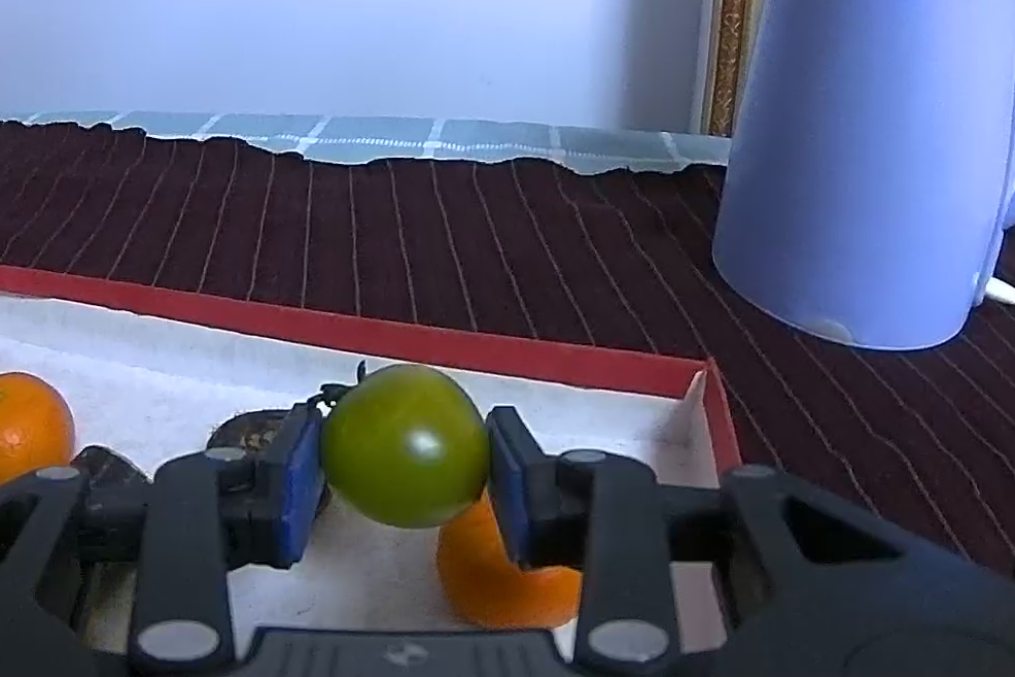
the green tomato at <406, 445>_width ... 31 millimetres
greater camera distance (the orange at <11, 428>, the red-rimmed white tray at <277, 314>) ... the red-rimmed white tray
spatial distance the blue electric kettle at <884, 95> to the orange at <11, 428> ... 355 millimetres
